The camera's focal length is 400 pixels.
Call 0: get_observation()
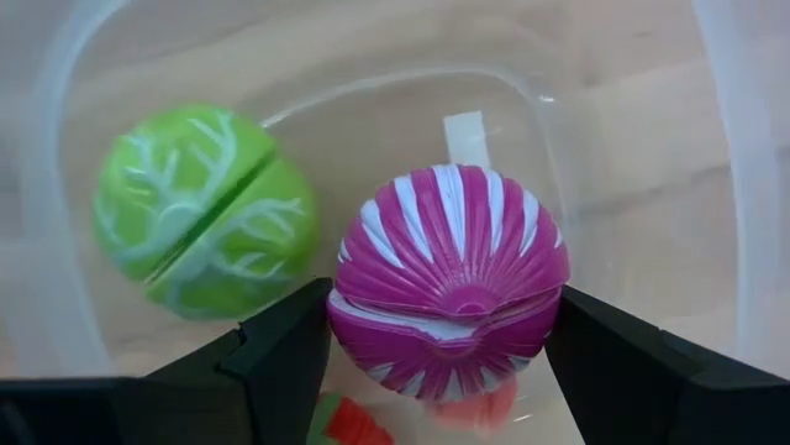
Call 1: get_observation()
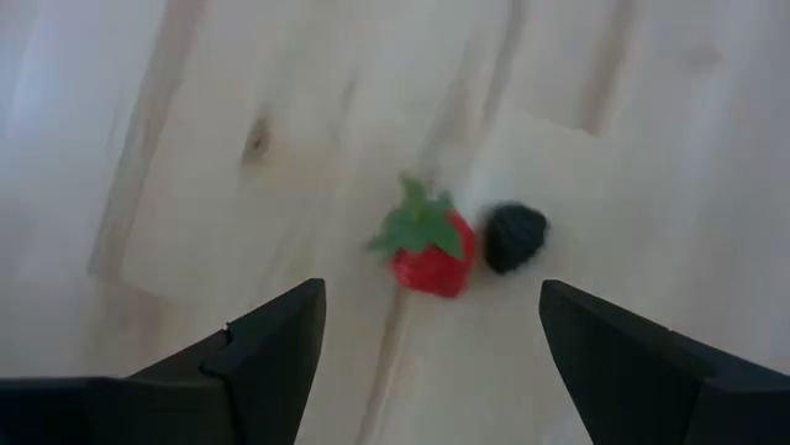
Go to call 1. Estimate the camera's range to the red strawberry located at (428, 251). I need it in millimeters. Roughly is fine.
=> 140
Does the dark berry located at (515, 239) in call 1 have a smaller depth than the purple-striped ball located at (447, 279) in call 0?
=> No
